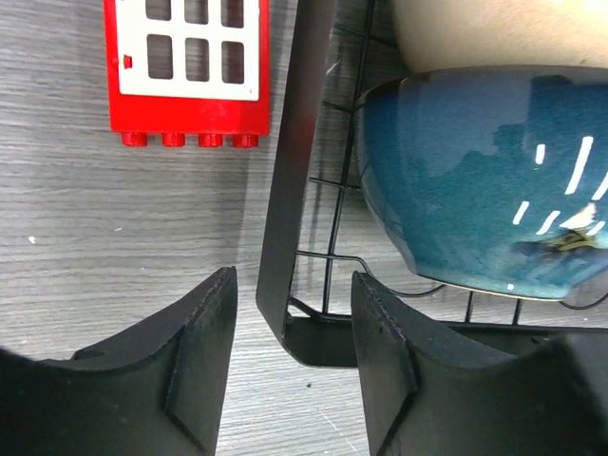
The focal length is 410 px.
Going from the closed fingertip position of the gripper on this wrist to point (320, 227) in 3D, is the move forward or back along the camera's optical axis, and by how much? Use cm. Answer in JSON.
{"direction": "forward", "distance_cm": 7.5}

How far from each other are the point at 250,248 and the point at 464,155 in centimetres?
12.2

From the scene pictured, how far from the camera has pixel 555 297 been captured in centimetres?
13.9

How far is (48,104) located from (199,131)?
0.231ft

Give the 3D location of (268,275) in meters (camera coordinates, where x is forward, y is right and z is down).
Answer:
(0.181, -0.016, 0.021)

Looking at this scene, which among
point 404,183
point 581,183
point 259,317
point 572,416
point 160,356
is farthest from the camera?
point 259,317

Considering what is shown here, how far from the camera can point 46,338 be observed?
7.44 inches

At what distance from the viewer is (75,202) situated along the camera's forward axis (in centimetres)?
18.5

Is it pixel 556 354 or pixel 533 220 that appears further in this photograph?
pixel 533 220

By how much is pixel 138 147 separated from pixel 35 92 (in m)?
0.05

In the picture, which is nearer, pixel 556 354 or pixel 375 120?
pixel 556 354

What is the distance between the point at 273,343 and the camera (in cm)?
22.6

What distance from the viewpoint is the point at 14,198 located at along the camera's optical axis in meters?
0.18

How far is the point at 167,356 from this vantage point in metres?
0.07

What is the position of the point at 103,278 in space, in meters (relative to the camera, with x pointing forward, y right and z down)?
(0.193, -0.096, 0.024)

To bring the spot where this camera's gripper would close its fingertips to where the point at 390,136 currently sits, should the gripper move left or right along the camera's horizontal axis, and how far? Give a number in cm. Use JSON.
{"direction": "right", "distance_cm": 3.4}

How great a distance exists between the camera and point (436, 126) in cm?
12.6

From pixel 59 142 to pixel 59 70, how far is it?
3.1 cm

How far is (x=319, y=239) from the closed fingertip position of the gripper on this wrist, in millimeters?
78

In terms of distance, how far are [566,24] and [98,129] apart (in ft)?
0.60

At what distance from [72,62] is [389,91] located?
13.7 centimetres

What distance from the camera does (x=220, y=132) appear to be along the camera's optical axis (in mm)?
170

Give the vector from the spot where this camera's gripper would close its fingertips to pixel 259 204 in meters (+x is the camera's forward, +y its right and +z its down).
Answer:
(0.063, -0.019, -0.031)

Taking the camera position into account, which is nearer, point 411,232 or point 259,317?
point 411,232

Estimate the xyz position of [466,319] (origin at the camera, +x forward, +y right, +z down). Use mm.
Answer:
(265, 105, 59)

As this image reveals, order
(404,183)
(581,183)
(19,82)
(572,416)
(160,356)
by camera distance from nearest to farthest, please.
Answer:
(572,416), (160,356), (581,183), (404,183), (19,82)

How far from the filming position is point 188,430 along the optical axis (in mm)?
85
